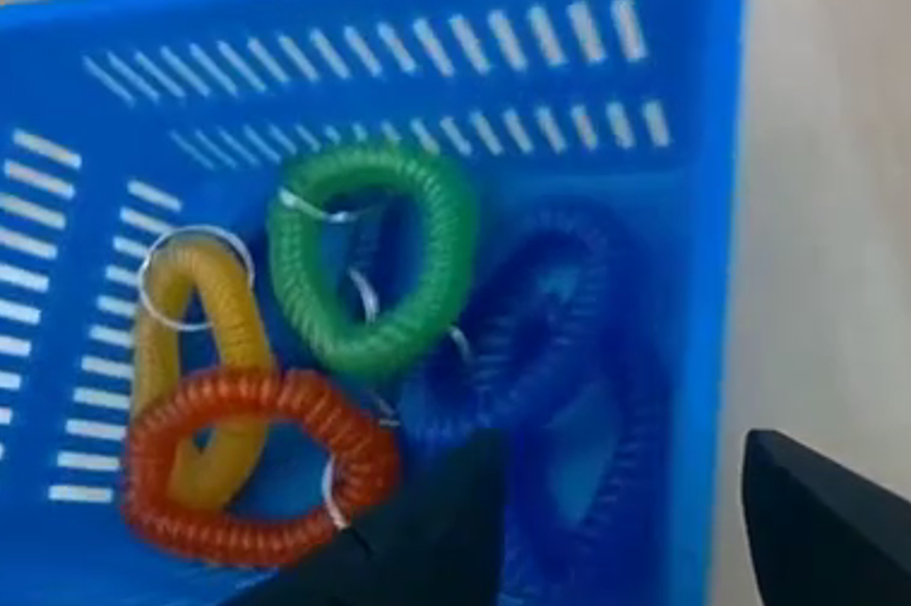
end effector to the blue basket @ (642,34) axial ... 0.039 meters.
